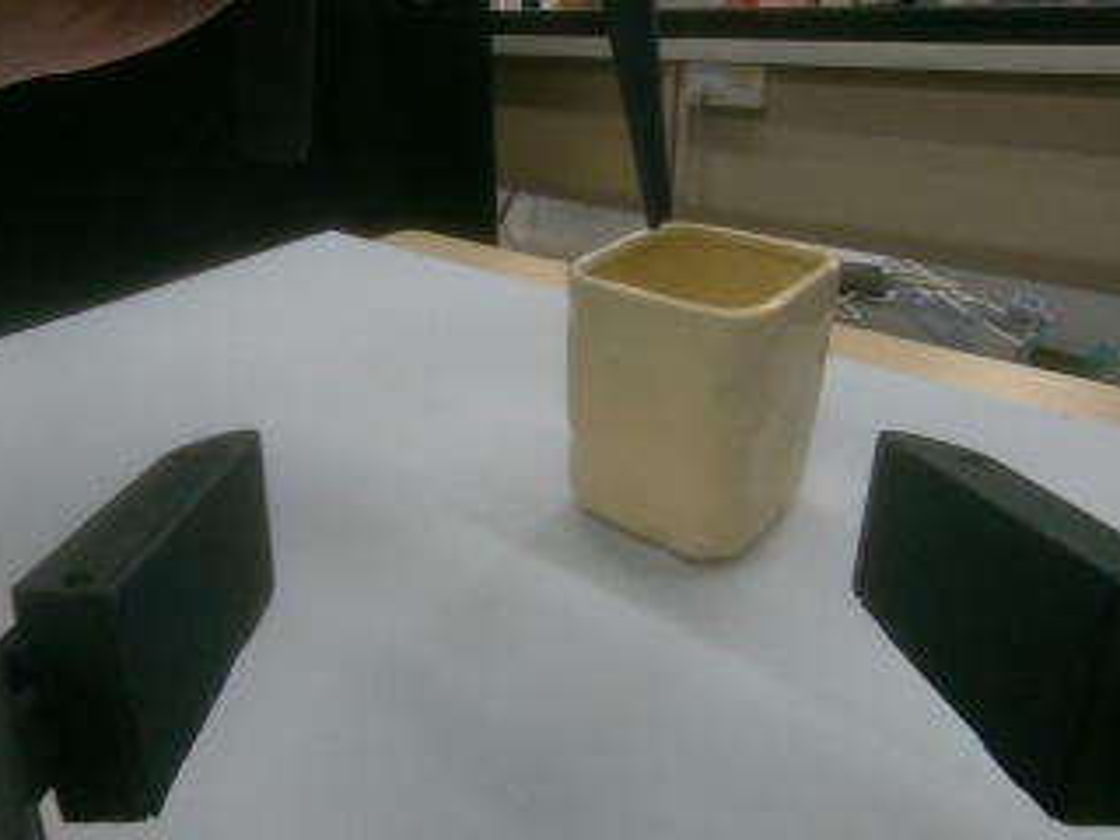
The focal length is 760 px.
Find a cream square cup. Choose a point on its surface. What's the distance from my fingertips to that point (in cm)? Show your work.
Where the fingertips would meet: pixel (553, 464), depth ≈ 11.2 cm
Cream square cup: pixel (712, 344), depth ≈ 24.8 cm
Forward = object depth − fingertip depth = 24.8 − 11.2 = 13.6 cm
Right of the fingertips ≈ 6.2 cm
Down from the fingertips ≈ -3.1 cm
Straight-line distance = √(forward² + right² + down²) = √(13.6² + 6.2² + (-3.1)²) = 15.3 cm
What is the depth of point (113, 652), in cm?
6.4
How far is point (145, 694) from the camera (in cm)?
6.8
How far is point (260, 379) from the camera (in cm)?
46.5
